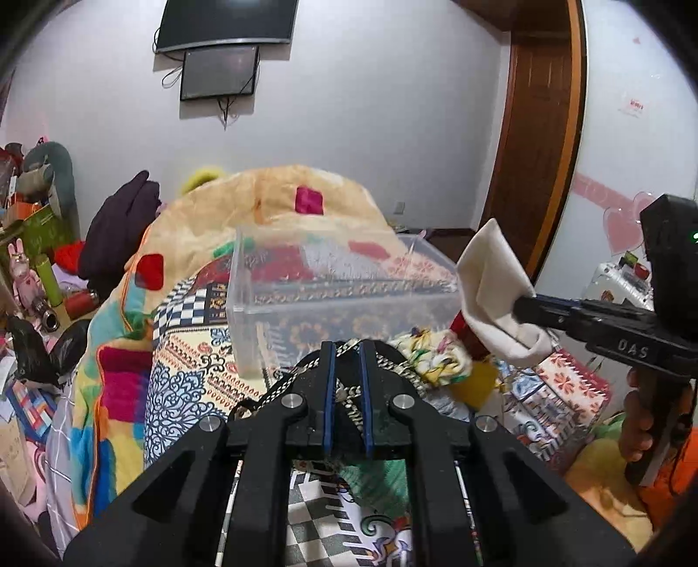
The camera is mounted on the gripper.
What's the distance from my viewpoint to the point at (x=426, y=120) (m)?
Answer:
It's about 1.57 metres away.
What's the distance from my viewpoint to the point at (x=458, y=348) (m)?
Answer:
It's about 0.20 metres away.
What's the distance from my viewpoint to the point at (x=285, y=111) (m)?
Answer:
It's about 1.24 metres away.
